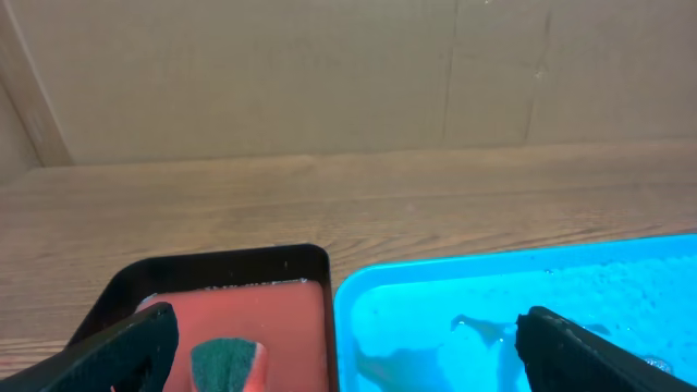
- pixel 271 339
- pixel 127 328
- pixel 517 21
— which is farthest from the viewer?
pixel 517 21

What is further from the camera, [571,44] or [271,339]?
[571,44]

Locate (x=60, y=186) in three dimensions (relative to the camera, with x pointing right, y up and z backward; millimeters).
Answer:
(-463, 16, -560)

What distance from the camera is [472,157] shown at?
0.588 m

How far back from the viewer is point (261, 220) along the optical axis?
449 millimetres

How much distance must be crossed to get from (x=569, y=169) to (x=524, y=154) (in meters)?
0.075

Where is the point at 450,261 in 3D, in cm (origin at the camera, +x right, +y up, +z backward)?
(9.7, -6.3, -34.0)

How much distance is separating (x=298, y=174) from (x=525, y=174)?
0.343 m

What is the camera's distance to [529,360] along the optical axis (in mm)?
92

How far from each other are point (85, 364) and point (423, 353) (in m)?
0.250

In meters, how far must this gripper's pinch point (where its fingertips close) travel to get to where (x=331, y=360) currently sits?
0.179

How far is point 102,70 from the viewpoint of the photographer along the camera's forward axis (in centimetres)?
56.4

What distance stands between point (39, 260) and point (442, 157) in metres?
0.560

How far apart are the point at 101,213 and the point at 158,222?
3.80 inches

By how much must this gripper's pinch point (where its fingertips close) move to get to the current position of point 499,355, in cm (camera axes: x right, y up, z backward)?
(11.4, -8.7, -17.2)

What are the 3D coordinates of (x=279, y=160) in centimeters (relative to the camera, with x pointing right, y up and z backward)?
(-12.1, 6.2, -60.8)

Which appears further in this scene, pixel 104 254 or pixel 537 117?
pixel 537 117

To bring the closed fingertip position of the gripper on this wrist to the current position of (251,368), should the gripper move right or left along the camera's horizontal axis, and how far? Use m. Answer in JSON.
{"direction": "left", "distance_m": 0.067}

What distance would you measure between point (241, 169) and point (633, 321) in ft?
1.734

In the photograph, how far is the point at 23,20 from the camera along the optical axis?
0.530 metres

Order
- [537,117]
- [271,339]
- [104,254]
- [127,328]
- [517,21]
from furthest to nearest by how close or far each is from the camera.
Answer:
[537,117] → [517,21] → [104,254] → [271,339] → [127,328]

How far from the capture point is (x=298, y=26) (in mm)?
534

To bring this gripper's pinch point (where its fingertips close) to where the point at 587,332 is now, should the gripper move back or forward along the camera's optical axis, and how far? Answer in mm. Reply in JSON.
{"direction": "back", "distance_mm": 18}

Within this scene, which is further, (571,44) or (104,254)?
(571,44)

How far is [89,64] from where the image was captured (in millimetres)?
561

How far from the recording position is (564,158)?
0.567 meters

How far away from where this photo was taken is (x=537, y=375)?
88 millimetres
